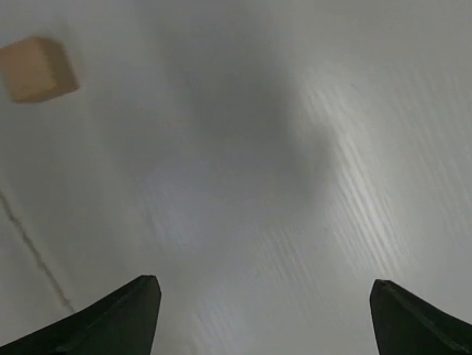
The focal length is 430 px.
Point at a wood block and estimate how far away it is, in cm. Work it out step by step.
Position in the image: (35, 67)
Edge pixels: (4, 83), (67, 57)
Size in the image = sqrt((67 - 4)^2 + (83 - 57)^2) = 68 px
True size: about 4.0 cm
Distance from the camera = focal length * true size / size in the image = 430 * 4.0 / 68 = 25.3 cm
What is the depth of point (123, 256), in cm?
30.7
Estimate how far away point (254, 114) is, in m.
0.278
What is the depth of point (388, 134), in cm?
27.9
